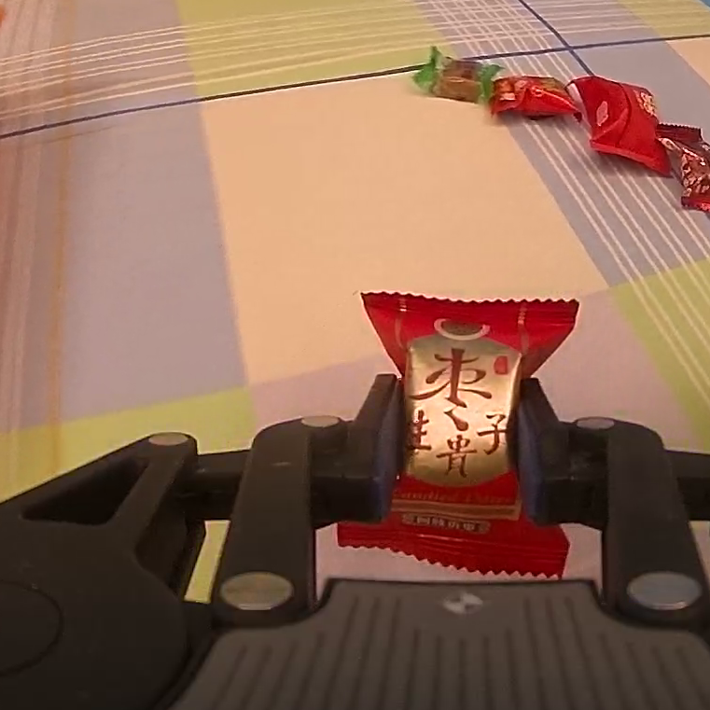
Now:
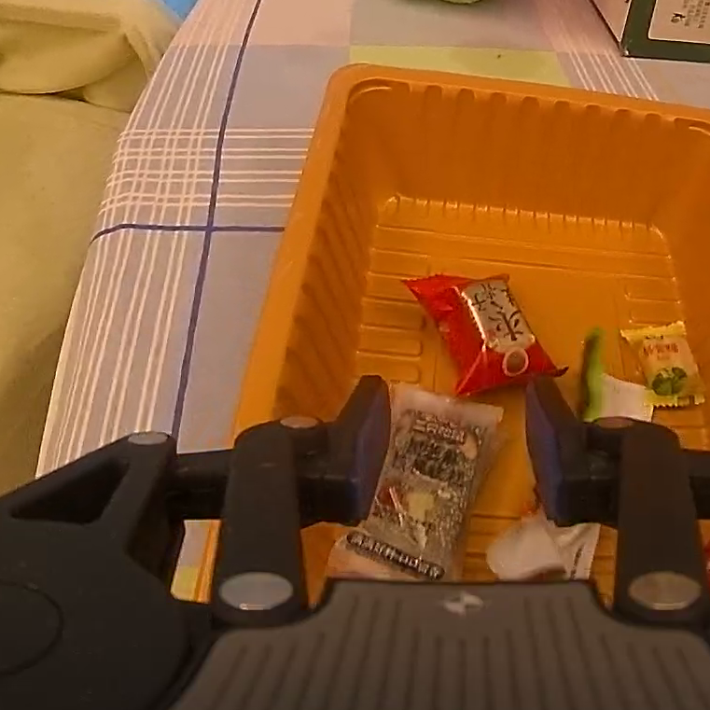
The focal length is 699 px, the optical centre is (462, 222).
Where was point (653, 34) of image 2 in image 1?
out of view
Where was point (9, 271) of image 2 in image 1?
out of view
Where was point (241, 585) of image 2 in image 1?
on the gripper
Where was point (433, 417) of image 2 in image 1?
out of view
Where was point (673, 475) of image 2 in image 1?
on the gripper
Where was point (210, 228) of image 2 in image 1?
out of view
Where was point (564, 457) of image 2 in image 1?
on the gripper
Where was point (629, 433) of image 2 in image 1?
on the gripper
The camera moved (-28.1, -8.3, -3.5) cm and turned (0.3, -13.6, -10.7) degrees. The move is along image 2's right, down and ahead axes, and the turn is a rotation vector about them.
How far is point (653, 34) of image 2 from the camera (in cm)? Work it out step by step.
Same point in image 1: out of view, so can't triangulate
Estimated depth ≈ 49.9 cm
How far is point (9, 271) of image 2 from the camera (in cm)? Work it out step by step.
Same point in image 1: out of view, so can't triangulate
Estimated depth ≈ 71.4 cm
